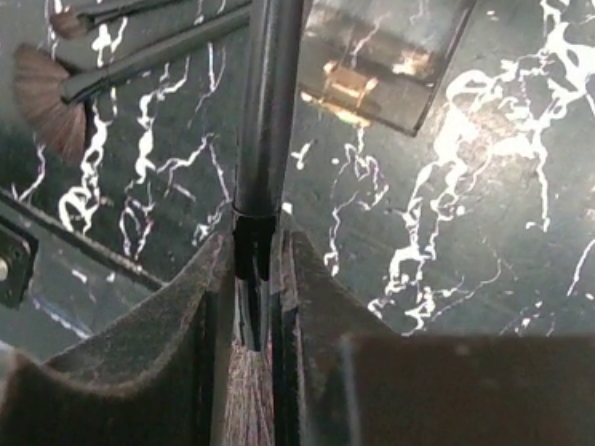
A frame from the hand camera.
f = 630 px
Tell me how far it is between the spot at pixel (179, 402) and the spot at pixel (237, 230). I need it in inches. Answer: approximately 3.1 inches
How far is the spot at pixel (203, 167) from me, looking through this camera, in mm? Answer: approximately 377 millimeters
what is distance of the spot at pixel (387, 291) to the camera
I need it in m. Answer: approximately 0.370 meters
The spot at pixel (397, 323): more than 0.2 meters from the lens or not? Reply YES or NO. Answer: YES
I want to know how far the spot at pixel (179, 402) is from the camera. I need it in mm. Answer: approximately 68 millimeters
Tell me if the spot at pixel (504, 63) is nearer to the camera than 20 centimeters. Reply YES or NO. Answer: NO
